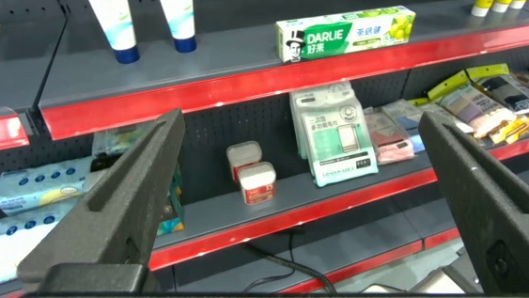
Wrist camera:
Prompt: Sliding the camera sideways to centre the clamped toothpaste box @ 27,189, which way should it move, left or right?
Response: Left.

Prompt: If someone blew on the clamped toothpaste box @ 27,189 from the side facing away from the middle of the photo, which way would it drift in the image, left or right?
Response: Right.

